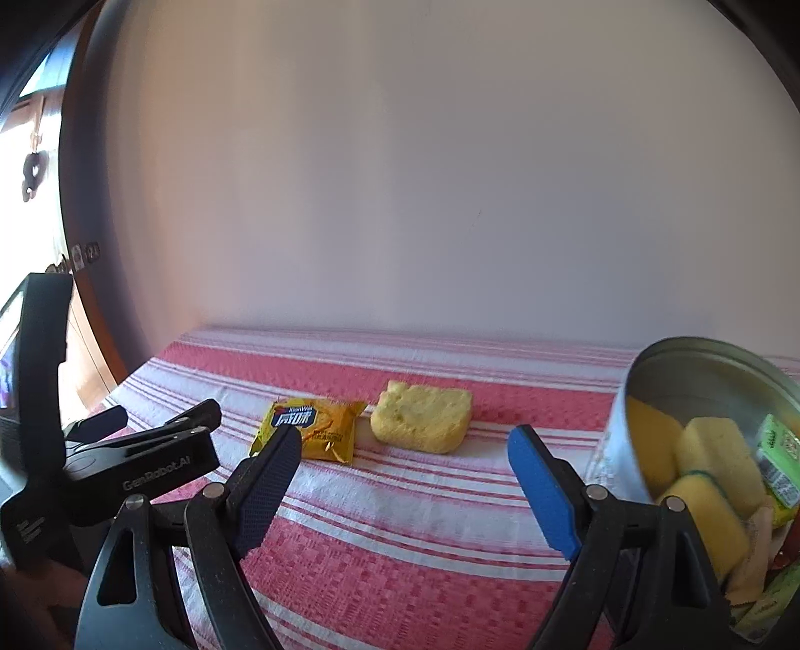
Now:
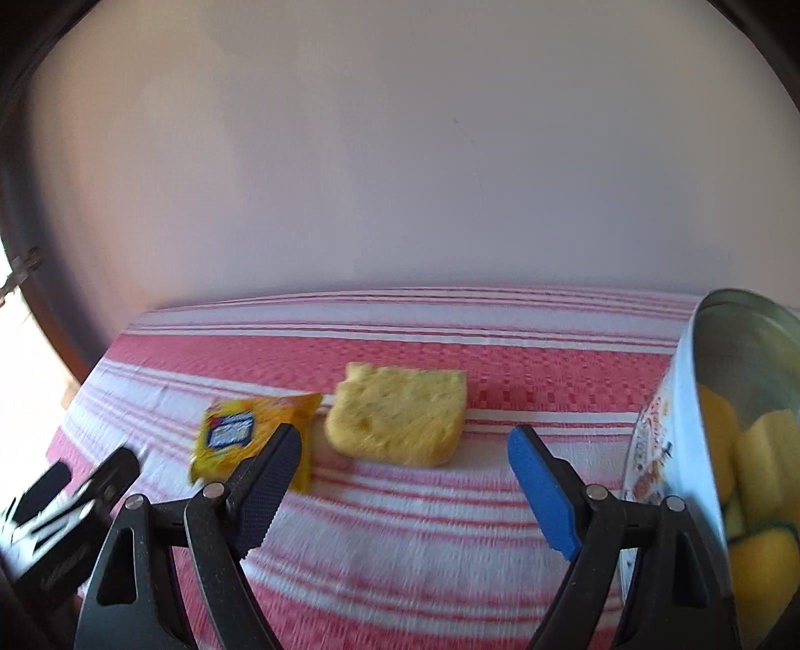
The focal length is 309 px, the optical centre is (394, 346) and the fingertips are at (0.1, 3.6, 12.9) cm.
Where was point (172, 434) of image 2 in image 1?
[232, 421]
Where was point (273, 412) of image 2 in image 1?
[331, 407]
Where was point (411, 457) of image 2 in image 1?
[428, 442]
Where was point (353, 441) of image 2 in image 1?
[390, 427]
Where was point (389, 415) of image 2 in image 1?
[416, 413]
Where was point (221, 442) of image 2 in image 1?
[285, 423]
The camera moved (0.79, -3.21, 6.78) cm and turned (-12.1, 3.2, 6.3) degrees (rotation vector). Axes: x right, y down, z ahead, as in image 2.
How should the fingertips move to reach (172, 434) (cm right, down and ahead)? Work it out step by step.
Same point in image 1: (232, 421)
Lens distortion: too large to triangulate
Depth by eye ≈ 17.1 cm
Right of the camera ≈ -15.8 cm
Down from the camera ≈ 6.2 cm
Offset = (right, down, depth) - fingertips = (-15.8, 6.2, 17.1) - (0.1, 3.6, 12.9) = (-15.9, 2.6, 4.2) cm
Between the fingers? no
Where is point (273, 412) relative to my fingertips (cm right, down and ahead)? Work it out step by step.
Same point in image 1: (331, 407)
Lens distortion: small
Corrected for the turn = (331, 407) rotated by (12.1, -3.2, -6.3) degrees = (318, 349)
Parallax in y = 349 - 412 = -63 px
Pixels from centre = 349 - 346 = 3 px
Depth = (focal length × move down - pixels from centre × move ahead) / parallax = (309 × (-3.21) - 3 × 6.78) / (-63) = (-991.89 - 20.34) / (-63) = -1012.23 / (-63) = 16.1 cm
Right of the camera ≈ -6.7 cm
Down from the camera ≈ 3.6 cm
Offset = (right, down, depth) - fingertips = (-6.7, 3.6, 16.1) - (0.1, 3.6, 12.9) = (-6.8, 0.0, 3.2) cm
Between the fingers? no
